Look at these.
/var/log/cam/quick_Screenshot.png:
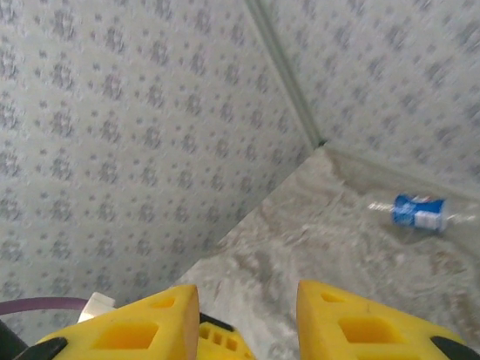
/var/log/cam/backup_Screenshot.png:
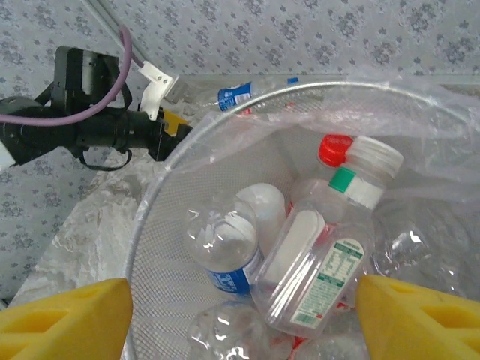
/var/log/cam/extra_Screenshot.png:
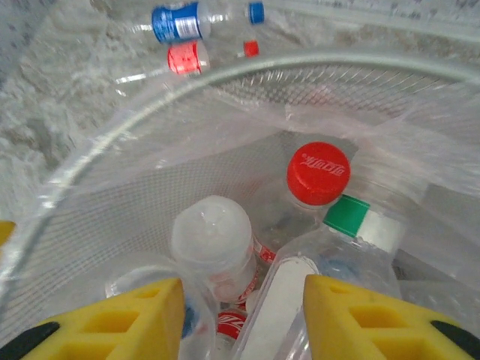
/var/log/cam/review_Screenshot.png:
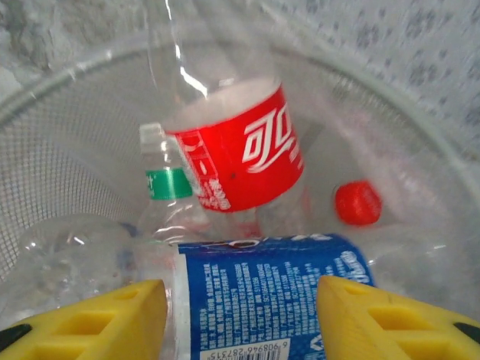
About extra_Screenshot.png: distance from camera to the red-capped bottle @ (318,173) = 5.6 in
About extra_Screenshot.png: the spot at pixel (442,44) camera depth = 15.4 in
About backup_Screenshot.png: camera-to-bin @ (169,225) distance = 9.7 in
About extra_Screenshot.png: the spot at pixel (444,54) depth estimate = 15.1 in
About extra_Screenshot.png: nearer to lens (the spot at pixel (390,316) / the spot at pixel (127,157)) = The spot at pixel (390,316)
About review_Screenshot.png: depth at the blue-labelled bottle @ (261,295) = 4.4 in
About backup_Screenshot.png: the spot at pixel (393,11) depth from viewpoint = 18.6 in
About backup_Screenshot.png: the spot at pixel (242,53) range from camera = 27.6 in
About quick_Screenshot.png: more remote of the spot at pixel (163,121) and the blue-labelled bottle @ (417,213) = The spot at pixel (163,121)
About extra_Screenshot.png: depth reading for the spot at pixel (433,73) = 4.5 in
